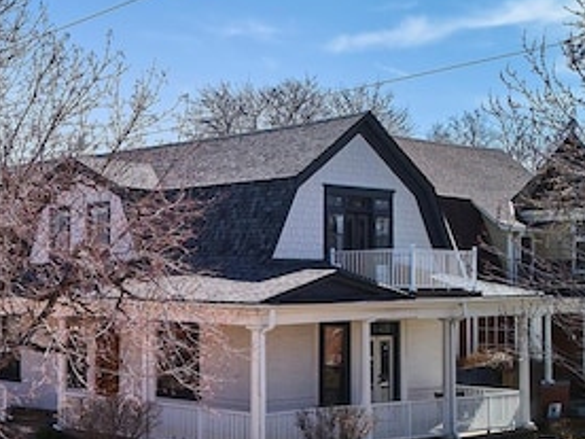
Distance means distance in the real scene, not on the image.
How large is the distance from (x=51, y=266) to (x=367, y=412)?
28.6ft

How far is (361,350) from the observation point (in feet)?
67.5

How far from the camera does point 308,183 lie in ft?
71.4

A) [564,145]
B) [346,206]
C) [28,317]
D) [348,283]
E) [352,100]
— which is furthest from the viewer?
[352,100]

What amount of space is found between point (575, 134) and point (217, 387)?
28.9 ft

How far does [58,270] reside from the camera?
12.4 metres

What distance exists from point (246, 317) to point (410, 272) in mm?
5406

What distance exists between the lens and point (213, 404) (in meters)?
19.9

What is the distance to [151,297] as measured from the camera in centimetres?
1409

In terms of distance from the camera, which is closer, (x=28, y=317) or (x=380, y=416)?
(x=28, y=317)

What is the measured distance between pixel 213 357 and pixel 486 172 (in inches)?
583

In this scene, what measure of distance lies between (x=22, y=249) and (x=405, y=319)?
11.6 metres

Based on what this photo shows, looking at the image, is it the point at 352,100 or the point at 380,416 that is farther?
the point at 352,100

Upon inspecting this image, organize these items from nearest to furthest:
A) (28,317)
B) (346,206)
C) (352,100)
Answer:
(28,317) < (346,206) < (352,100)

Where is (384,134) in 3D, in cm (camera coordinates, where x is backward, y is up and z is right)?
(-2356, 201, 213)

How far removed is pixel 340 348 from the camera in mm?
21488

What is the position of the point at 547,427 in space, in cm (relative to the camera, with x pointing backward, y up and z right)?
(-2595, -517, 630)

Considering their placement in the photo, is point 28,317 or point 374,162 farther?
point 374,162

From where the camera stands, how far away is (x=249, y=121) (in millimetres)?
58090

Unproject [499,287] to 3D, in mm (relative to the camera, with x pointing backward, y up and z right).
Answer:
(-25355, -1658, 5044)

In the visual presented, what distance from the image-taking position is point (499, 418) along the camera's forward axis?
22916 millimetres

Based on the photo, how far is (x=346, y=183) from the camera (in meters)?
22.9

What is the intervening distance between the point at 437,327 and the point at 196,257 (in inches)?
259
